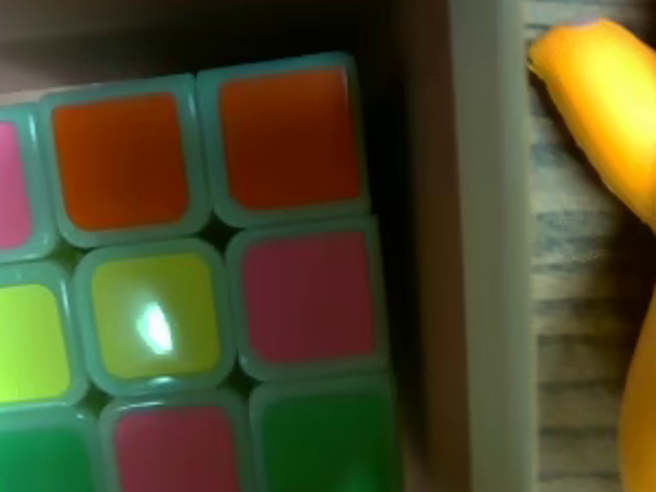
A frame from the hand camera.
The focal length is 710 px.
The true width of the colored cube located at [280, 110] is 1.7 cm.
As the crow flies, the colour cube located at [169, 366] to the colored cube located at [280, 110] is 3.2 cm.
